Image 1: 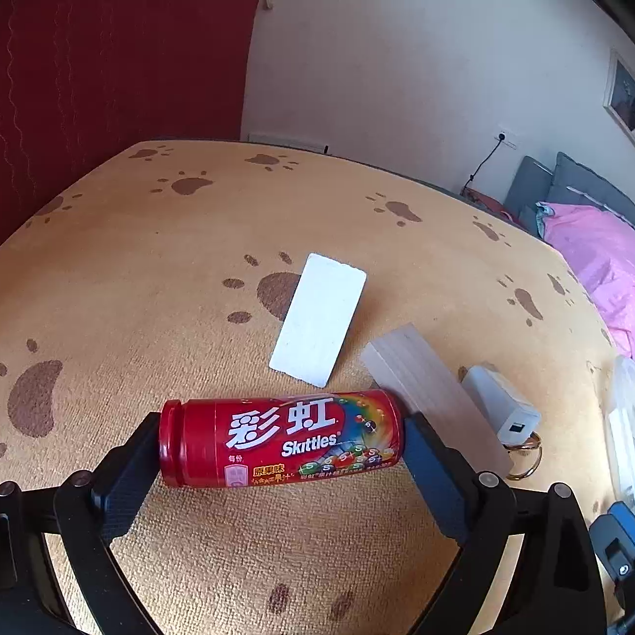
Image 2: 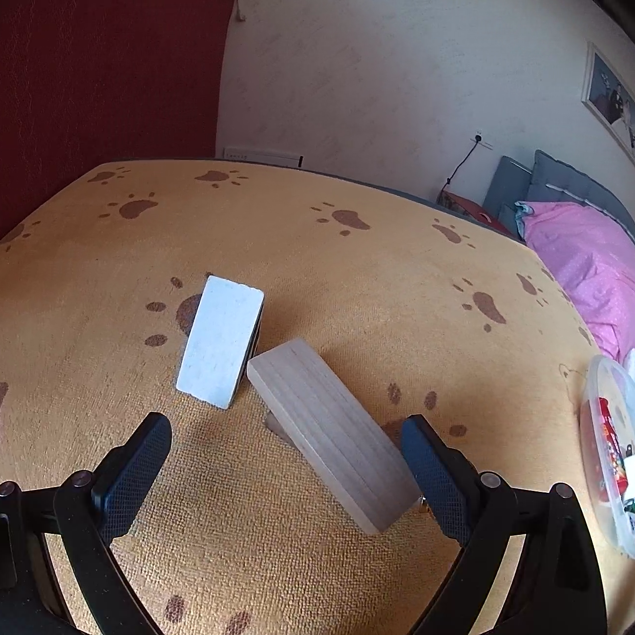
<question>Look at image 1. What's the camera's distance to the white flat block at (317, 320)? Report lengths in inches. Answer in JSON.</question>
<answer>{"answer_in": 5.5}</answer>
